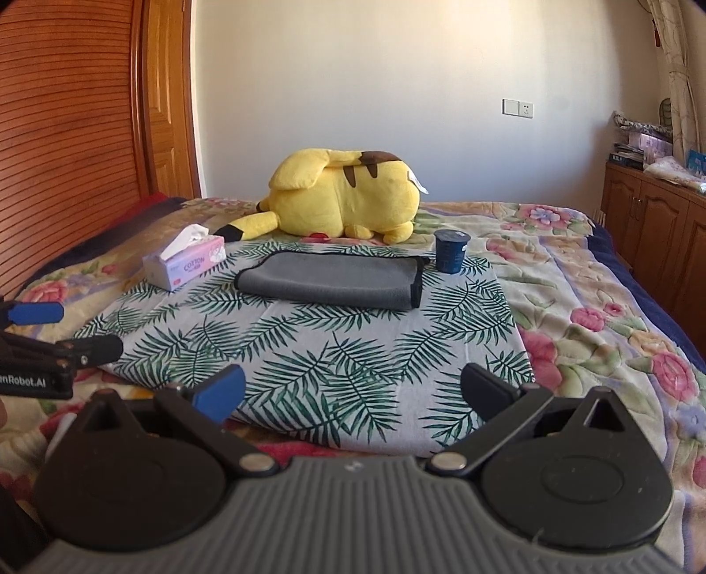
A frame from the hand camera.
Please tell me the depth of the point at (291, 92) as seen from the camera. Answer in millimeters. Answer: 1593 mm
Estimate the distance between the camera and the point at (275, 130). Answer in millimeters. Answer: 1727 mm
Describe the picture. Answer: Black robot arms are in front of a flowered bed holding a leaf-print cloth, a grey cloth, a tissue box, a dark blue container and a large yellow plush toy.
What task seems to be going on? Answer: Possibly folding or tidying a grey cloth
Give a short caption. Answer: Robot arms facing items on a bed
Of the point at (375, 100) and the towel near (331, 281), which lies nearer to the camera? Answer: the towel near (331, 281)
